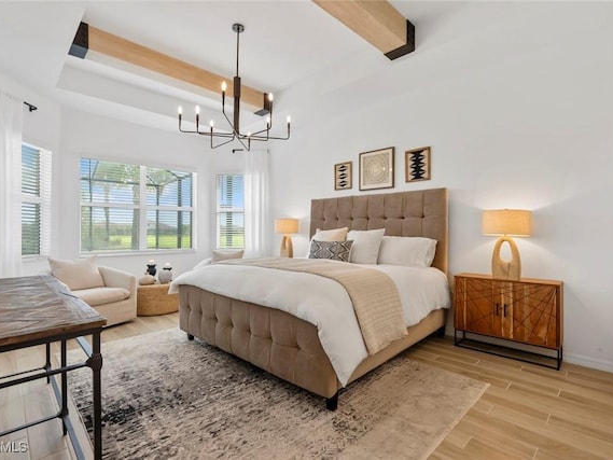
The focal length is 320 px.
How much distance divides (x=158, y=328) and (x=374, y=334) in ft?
8.44

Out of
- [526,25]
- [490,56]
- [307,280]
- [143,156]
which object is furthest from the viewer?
[143,156]

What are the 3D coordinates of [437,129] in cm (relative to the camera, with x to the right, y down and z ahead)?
(142, -108, 352)

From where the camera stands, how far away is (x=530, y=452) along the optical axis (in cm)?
161

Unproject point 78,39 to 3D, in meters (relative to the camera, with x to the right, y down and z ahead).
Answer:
(-2.00, -1.67, 2.75)

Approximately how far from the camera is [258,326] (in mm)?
2264

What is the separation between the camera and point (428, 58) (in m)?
3.03

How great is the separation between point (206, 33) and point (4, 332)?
9.59 ft

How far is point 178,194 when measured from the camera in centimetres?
534

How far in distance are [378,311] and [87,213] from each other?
4292 mm

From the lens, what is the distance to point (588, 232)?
265 centimetres

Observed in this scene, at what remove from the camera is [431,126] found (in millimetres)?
3567

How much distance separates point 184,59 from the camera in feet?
11.3

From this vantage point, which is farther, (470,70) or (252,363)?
(470,70)

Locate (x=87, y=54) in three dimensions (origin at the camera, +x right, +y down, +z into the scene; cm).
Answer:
(-207, -166, 298)

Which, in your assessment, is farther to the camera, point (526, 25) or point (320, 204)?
point (320, 204)

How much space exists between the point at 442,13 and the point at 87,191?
4.72m

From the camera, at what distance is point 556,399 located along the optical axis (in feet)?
6.97

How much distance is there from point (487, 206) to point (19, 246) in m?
4.75

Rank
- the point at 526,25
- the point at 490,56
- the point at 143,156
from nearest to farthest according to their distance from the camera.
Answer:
the point at 526,25
the point at 490,56
the point at 143,156

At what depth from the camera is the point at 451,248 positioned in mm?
3414

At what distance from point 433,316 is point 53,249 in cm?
453

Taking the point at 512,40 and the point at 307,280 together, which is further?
the point at 512,40
